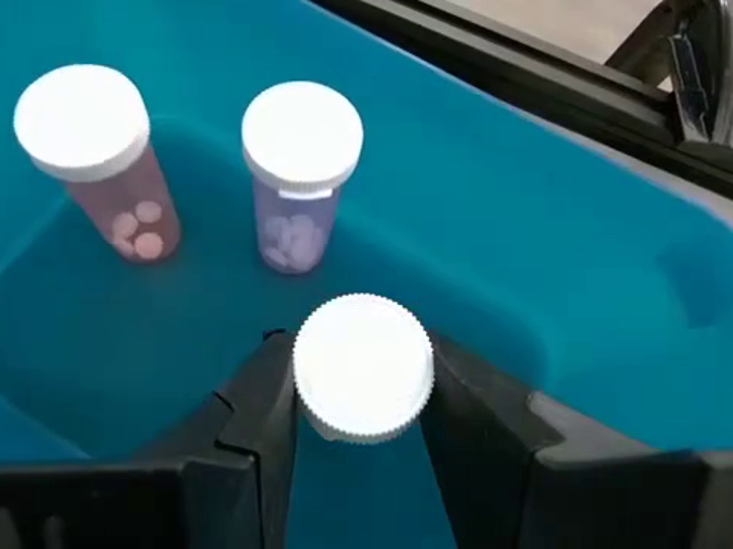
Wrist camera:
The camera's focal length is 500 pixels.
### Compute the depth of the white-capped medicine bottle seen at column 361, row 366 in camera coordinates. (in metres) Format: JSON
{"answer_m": 0.088}

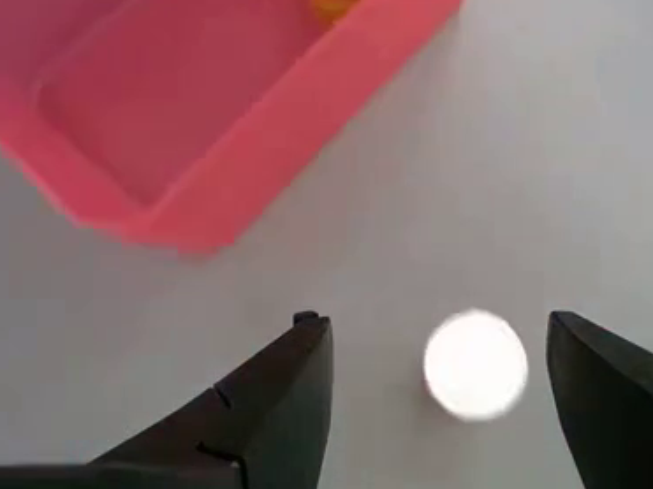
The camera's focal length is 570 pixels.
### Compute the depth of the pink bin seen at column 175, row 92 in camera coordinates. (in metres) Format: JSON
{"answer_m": 0.240}

